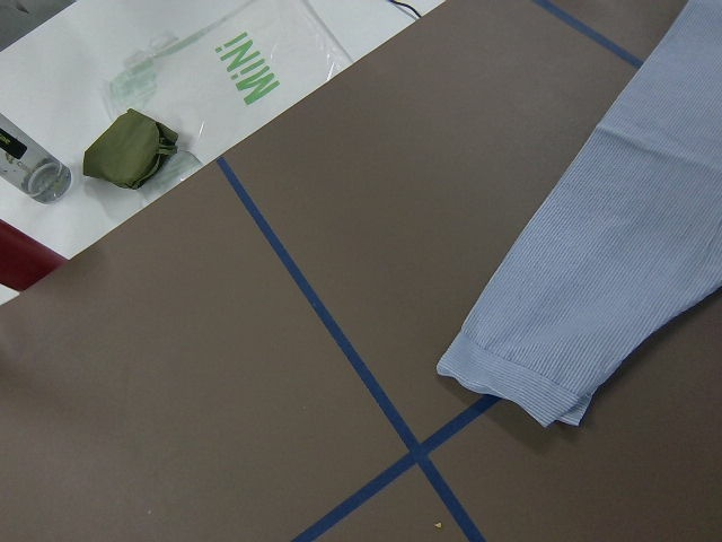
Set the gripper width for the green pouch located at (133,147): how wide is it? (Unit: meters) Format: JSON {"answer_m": 0.108}
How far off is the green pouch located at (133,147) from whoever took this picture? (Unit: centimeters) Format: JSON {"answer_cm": 73.2}
